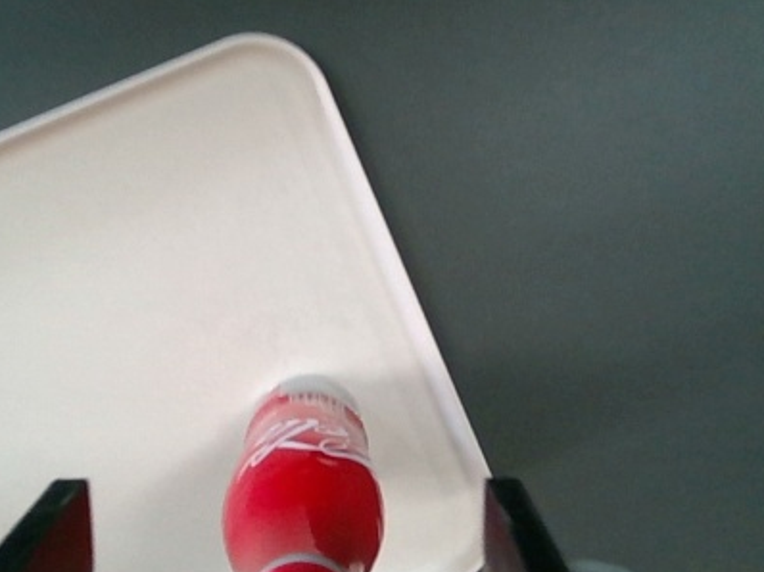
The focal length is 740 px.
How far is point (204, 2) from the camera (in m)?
0.338
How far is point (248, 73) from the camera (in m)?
0.339
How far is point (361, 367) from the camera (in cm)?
34.0
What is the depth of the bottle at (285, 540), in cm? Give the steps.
True size ≈ 4.7 cm
Edge pixels: (225, 540), (381, 540)
Size in the image = 381 - 225 = 156 px
Depth = focal length * true size / size in the image = 740 * 4.7 / 156 = 22.3 cm
